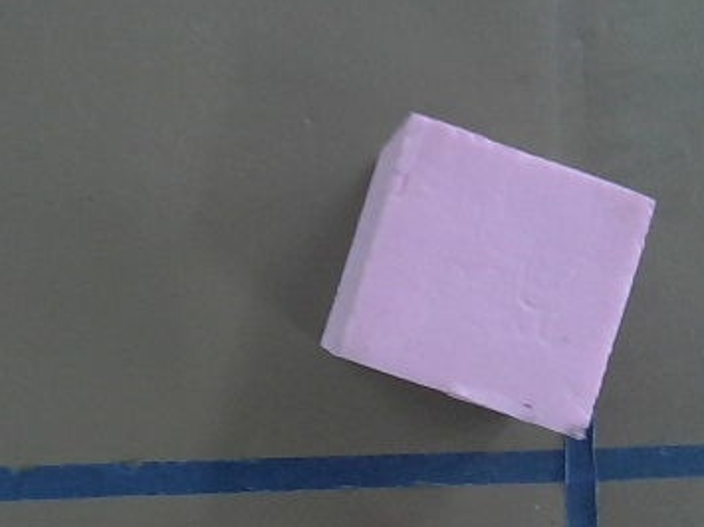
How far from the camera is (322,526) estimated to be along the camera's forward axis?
0.27m

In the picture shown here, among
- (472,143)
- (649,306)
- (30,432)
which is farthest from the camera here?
(649,306)

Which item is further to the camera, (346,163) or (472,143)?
(346,163)

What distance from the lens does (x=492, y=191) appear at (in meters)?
0.22

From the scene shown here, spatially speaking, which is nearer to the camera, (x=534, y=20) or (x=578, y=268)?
(x=578, y=268)

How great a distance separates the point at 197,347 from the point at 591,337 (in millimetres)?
114

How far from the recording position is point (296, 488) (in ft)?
0.88

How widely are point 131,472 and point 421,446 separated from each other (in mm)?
85

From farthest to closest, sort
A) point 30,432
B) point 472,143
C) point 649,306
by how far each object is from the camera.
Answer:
1. point 649,306
2. point 30,432
3. point 472,143

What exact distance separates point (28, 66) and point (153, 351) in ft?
0.29

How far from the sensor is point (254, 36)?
27.4 cm

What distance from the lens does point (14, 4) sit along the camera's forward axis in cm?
26.7

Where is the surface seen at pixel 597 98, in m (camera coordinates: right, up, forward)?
(0.075, 0.051, 0.284)

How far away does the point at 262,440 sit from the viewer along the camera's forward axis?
269mm

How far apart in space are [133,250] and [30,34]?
0.226 feet

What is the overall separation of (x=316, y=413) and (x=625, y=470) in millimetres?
96

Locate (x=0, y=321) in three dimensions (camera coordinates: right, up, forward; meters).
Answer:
(-0.100, -0.017, 0.263)

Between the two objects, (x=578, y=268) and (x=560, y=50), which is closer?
(x=578, y=268)

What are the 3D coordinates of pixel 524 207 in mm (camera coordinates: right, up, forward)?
(41, 13, 218)

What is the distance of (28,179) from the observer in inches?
10.45

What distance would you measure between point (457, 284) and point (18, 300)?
129mm

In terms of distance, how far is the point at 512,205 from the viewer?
0.22 metres

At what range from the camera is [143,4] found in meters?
0.27
